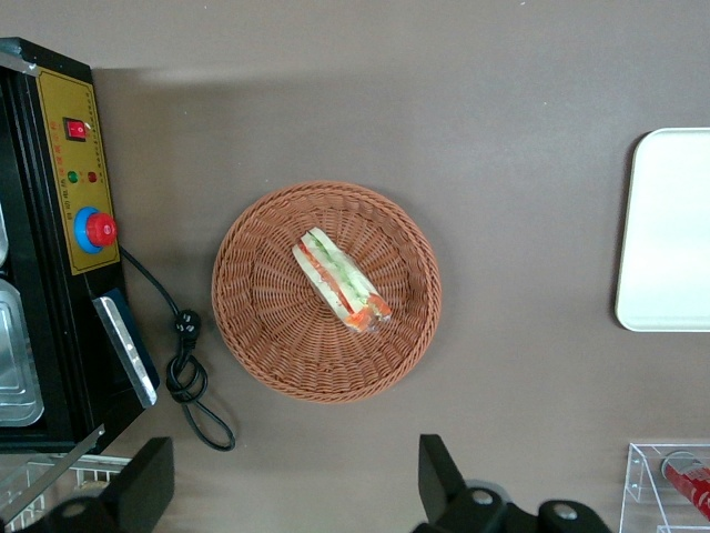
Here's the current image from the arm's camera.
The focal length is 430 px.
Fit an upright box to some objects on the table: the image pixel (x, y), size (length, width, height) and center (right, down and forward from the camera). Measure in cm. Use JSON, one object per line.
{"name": "black power cord", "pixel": [188, 322], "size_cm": [31.7, 7.8, 2.8], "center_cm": [-24.7, 12.0, 61.6]}

